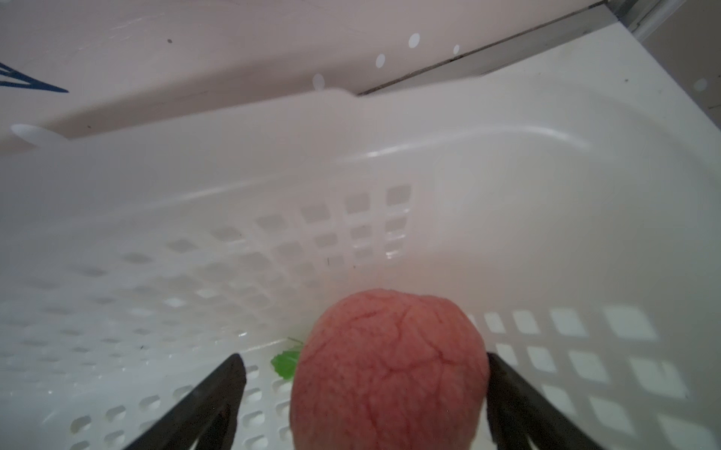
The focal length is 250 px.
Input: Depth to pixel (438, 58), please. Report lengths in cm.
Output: 21.6 cm
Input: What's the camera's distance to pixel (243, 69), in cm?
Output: 16.3 cm
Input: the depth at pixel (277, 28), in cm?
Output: 15.2 cm
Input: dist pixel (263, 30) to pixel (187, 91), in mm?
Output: 60 mm
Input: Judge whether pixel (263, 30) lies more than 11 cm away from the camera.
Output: Yes
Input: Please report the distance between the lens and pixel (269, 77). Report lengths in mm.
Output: 173 mm
